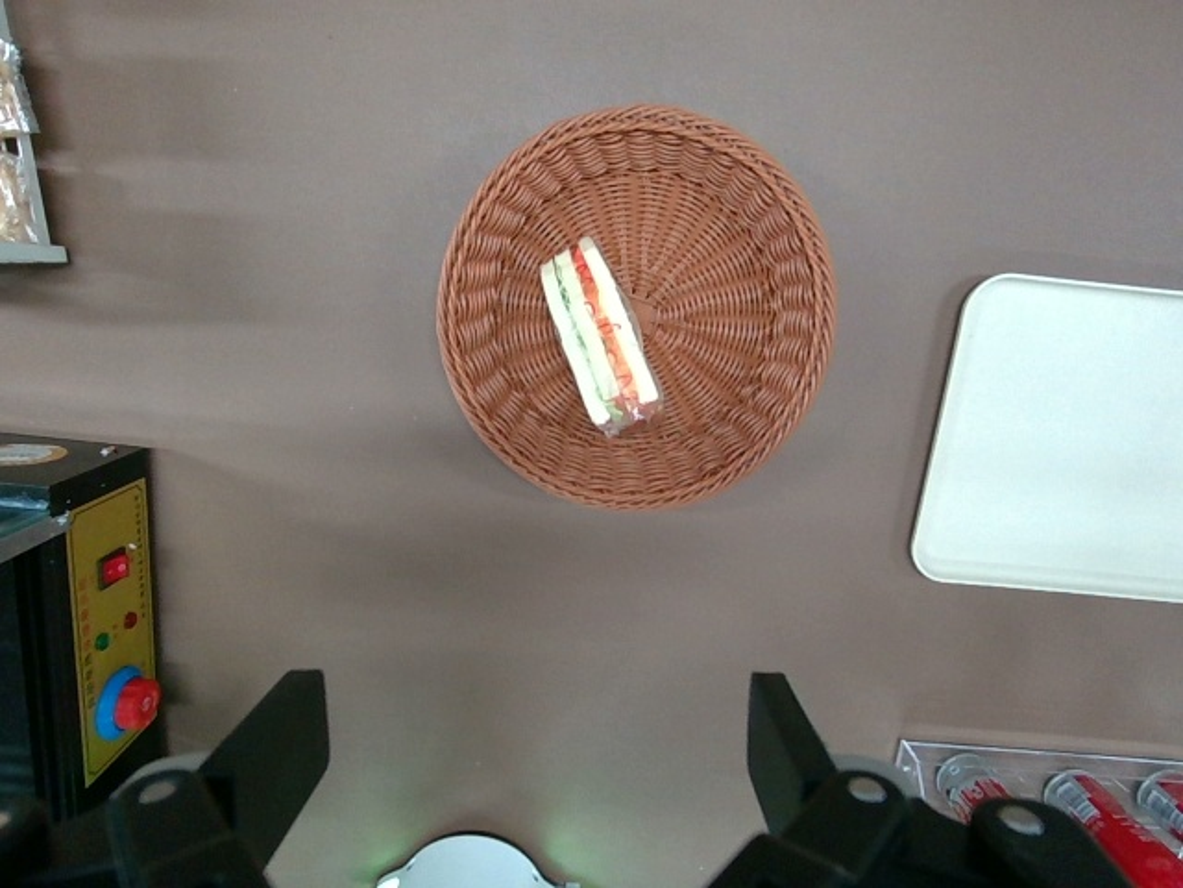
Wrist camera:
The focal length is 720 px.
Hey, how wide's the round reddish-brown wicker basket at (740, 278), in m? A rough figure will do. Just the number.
0.29
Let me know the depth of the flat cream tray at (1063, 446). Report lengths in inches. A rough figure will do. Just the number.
24
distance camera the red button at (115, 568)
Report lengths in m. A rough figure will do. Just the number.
0.57
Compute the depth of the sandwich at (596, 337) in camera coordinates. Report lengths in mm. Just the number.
492
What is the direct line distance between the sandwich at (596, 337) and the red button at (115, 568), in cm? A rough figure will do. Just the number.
43
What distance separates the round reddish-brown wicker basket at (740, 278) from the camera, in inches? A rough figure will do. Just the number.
22
